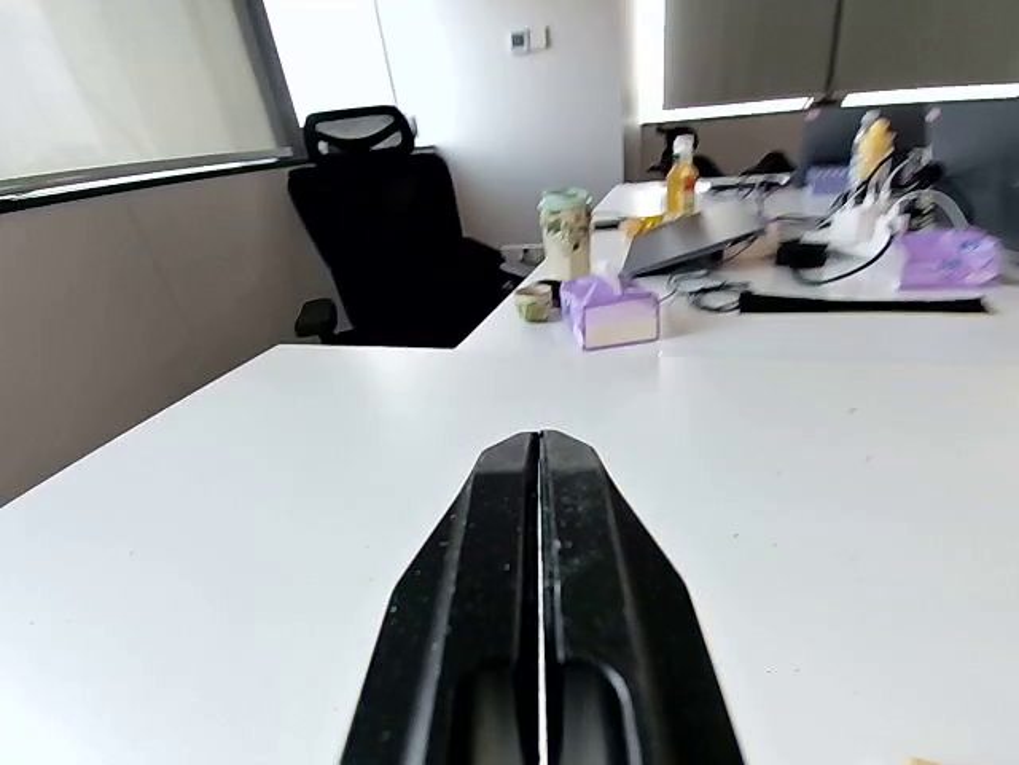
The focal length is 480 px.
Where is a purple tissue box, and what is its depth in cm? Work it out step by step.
Location: (607, 311)
Edge pixels: (565, 316), (658, 304)
Size in the image = √((658 − 565)² + (316 − 304)²) = 94 px
True size ≈ 11.1 cm
Distance = focal length × true size / size in the image = 480 × 11.1 / 94 = 56.7 cm
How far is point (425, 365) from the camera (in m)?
0.58
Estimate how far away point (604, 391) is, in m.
0.49
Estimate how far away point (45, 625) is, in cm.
30.1
